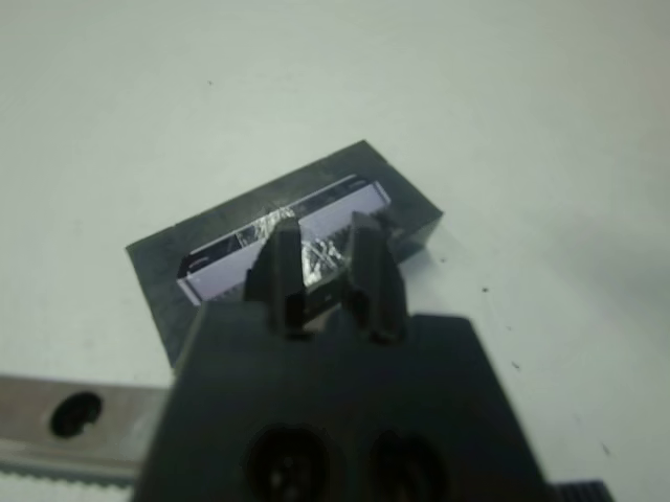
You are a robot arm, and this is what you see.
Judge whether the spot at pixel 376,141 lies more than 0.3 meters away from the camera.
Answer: No.
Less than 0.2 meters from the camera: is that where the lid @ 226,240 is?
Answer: Yes.
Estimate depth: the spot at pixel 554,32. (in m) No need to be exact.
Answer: 0.23
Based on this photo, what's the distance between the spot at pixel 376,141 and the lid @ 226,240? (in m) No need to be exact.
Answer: 0.10
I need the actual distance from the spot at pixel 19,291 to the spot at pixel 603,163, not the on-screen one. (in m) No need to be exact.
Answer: 0.27
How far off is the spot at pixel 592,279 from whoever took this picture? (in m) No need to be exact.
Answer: 0.12
